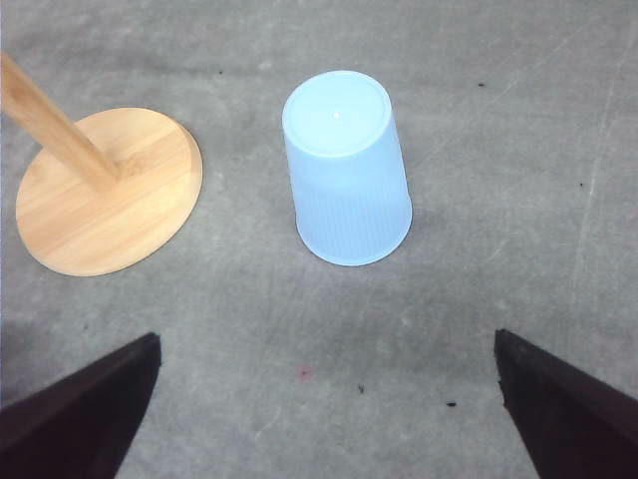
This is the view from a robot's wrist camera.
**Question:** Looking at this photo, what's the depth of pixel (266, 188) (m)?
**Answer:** 0.348 m

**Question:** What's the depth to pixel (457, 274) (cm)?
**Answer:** 29.9 cm

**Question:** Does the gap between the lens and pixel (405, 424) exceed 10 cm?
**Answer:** yes

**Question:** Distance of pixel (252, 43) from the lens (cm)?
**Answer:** 42.0 cm

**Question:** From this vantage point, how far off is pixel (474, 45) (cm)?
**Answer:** 38.4 cm

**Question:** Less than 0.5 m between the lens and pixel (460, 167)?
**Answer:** yes

